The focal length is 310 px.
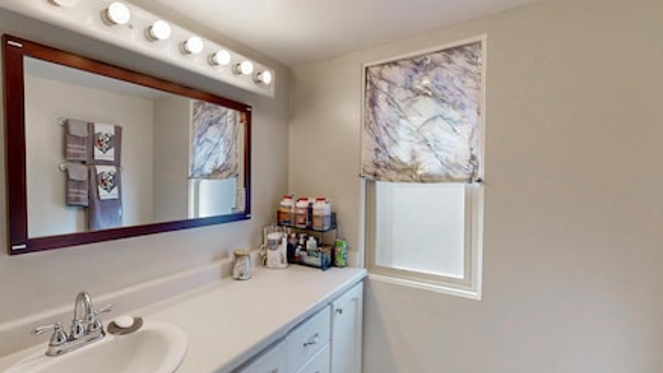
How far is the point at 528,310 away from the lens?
1581 mm

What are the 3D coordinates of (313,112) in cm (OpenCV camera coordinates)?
(-15, -49, 207)

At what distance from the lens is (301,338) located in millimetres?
1305

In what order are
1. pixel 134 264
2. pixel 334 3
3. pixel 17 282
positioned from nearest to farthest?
1. pixel 17 282
2. pixel 134 264
3. pixel 334 3

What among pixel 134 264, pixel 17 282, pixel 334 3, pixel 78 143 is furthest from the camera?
pixel 334 3

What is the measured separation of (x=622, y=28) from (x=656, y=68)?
0.20 m

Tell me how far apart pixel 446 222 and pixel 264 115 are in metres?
1.23

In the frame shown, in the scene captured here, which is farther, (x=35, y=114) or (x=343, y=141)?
(x=343, y=141)

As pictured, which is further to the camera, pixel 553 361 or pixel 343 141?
pixel 343 141

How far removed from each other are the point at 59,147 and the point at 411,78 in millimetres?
1683

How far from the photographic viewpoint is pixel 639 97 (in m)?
1.41

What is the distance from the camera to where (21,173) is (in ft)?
2.68

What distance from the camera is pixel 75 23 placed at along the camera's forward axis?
0.88m

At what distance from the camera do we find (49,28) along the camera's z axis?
2.99 feet

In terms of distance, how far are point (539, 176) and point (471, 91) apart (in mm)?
499

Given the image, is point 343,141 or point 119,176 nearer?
point 119,176

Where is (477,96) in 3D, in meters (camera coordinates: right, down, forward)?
(0.68, -0.44, 1.68)

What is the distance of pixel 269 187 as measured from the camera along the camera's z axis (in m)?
2.00

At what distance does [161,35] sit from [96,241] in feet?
2.76

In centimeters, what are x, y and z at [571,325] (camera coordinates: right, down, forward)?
(98, 59, 151)

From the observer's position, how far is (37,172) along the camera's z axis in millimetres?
864

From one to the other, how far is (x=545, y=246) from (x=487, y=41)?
38.3 inches

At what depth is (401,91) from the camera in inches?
72.5
